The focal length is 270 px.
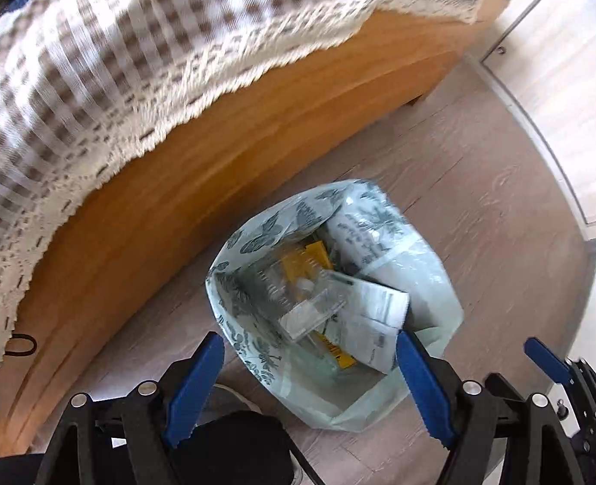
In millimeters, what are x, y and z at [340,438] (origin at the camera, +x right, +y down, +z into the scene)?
(85, 398, 431)

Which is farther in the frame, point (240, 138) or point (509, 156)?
point (509, 156)

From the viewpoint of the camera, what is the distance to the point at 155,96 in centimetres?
10.7

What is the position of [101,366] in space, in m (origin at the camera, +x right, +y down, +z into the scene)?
(-0.426, 0.251, 0.405)

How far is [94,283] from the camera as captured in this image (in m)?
0.206

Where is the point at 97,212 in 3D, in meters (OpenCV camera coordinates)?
(-0.139, -0.024, 0.146)

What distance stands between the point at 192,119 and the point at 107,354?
519mm

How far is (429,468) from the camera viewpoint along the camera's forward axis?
421 mm

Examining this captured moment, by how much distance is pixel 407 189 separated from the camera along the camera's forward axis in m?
0.551

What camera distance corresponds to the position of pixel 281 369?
0.953 ft

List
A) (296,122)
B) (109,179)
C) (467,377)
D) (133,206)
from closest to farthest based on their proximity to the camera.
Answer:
(109,179)
(133,206)
(296,122)
(467,377)

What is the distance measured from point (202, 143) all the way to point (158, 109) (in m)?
0.075

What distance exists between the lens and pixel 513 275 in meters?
0.543

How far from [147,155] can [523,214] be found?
2.933 ft

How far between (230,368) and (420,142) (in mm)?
664

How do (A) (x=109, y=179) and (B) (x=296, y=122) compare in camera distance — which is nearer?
(A) (x=109, y=179)

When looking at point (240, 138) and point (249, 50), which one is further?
point (240, 138)

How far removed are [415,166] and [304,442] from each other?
2.151 ft

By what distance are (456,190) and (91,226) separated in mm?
695

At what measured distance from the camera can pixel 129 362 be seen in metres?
0.417

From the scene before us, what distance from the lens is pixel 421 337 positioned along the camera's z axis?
0.302 meters

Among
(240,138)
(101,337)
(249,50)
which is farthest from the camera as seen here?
(101,337)

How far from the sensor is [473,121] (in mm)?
634
